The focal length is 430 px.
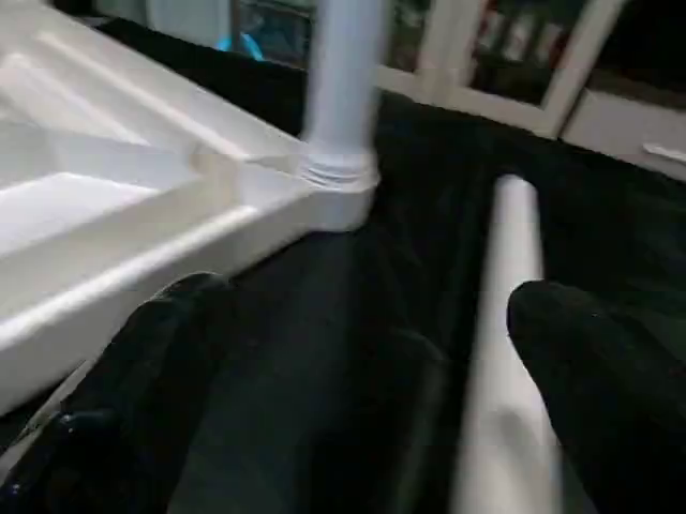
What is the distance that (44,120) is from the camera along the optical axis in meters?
0.337

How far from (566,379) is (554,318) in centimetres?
1.1

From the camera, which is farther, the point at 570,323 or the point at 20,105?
the point at 20,105

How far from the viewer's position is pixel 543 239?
30.0 cm

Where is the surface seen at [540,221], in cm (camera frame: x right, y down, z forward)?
(14.8, -3.2, 31.6)

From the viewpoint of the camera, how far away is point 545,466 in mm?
145

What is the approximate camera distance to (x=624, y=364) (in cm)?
6.3

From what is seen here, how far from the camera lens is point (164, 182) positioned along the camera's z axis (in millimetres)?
295

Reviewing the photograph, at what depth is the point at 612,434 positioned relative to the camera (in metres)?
0.064

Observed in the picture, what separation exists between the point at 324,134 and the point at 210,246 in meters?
0.103

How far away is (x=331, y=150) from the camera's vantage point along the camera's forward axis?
0.892 ft

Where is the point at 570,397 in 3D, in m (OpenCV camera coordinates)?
(0.039, 0.023, 0.073)

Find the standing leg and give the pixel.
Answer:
[341, 96]

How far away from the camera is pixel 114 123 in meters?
0.347

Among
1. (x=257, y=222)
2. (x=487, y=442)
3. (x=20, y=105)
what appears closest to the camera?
(x=487, y=442)

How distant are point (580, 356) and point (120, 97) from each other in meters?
0.403

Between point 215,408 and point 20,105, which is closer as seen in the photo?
point 215,408

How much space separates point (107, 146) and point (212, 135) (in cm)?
7.3
